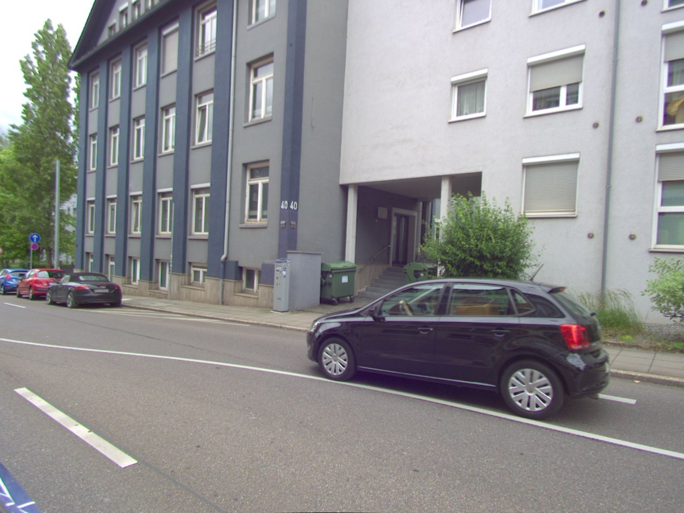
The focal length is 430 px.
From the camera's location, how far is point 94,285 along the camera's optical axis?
1590 cm

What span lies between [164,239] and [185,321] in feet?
28.1

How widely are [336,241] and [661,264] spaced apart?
9.82m

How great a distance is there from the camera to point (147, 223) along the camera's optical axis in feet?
67.1

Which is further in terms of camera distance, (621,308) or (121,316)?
(121,316)

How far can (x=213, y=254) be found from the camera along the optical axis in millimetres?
16950

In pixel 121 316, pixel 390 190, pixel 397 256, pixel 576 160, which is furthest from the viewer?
pixel 397 256

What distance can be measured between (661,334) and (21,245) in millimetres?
47419

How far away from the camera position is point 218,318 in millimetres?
13006

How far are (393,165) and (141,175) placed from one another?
537 inches

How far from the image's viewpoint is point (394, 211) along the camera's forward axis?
1926cm

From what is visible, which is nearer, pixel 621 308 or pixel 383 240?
pixel 621 308

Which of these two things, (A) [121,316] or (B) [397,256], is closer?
(A) [121,316]

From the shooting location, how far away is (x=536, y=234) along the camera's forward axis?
38.5 ft

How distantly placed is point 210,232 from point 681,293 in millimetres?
14706

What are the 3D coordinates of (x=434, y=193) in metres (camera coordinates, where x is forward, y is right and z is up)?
(18.54, 3.96, 2.67)

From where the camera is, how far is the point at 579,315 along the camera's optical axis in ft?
16.4

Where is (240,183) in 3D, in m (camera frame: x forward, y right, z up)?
(16.08, -3.85, 2.68)

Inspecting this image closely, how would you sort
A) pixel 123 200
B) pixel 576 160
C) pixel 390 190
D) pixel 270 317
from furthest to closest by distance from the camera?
pixel 123 200 > pixel 390 190 > pixel 270 317 > pixel 576 160

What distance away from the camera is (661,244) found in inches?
402

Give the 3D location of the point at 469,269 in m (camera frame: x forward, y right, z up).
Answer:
(10.16, 3.00, -0.30)

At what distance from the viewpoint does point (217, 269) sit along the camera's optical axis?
16.6 meters

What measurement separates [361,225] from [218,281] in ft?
20.0
